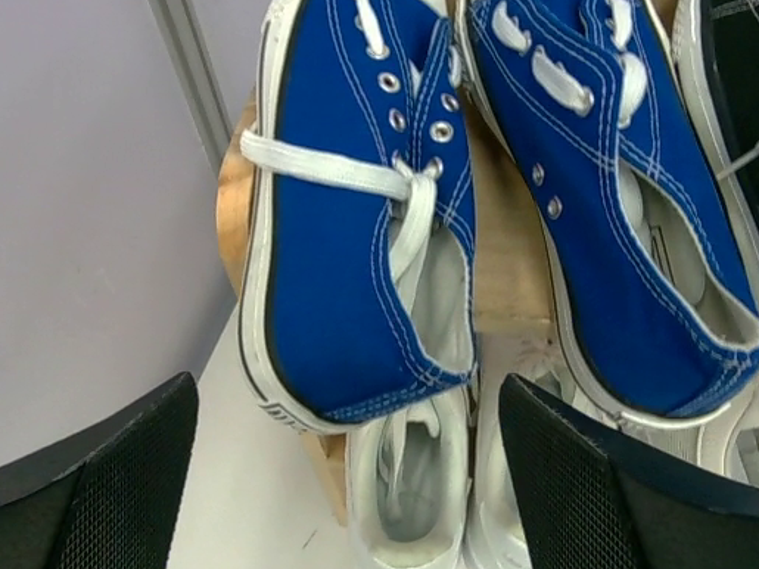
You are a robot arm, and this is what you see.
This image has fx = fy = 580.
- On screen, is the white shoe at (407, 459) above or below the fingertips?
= below
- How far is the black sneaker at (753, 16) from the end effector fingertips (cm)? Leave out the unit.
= 24.2
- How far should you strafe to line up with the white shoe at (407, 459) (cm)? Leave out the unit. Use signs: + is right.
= 3.3
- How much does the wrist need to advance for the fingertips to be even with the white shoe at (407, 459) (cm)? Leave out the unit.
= 7.8
